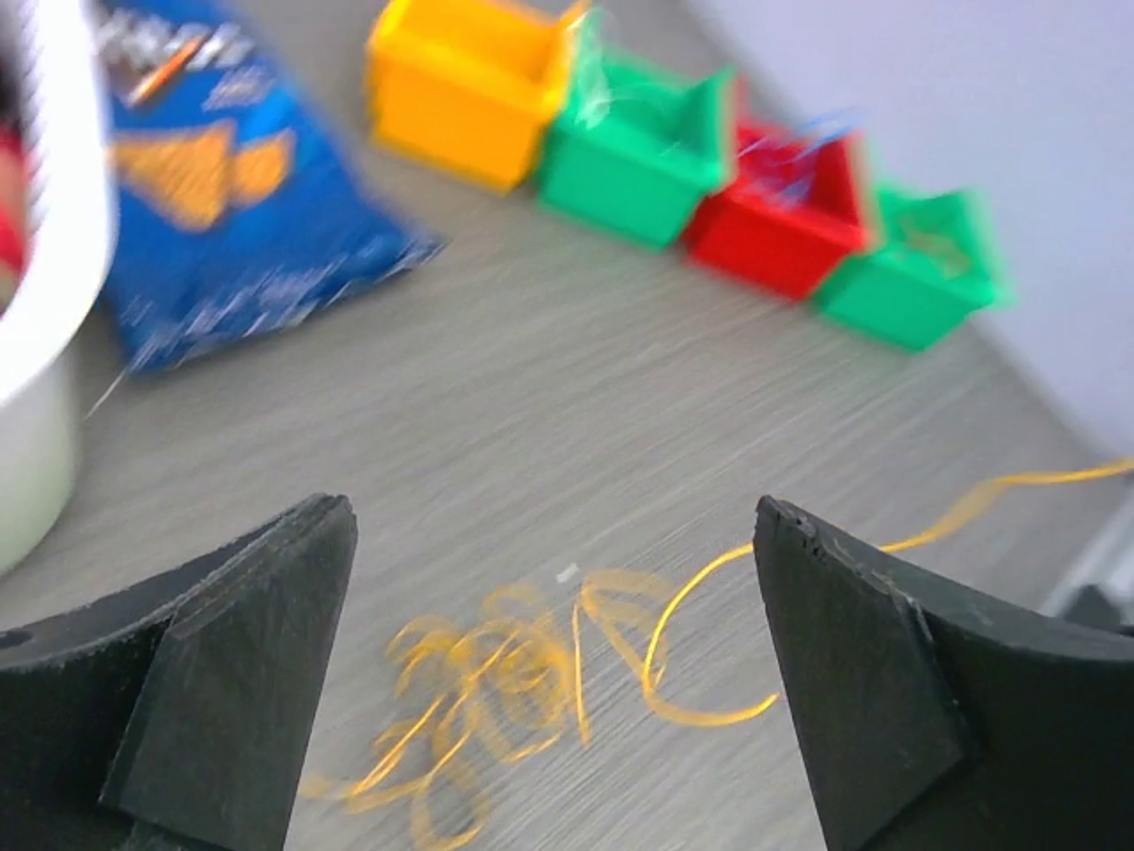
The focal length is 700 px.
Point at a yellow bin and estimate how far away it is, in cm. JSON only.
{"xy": [466, 75], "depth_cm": 42.8}
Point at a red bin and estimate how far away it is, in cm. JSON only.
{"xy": [776, 243], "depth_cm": 50.3}
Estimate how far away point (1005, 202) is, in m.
0.649
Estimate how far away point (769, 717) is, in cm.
36.3
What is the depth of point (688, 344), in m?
0.486
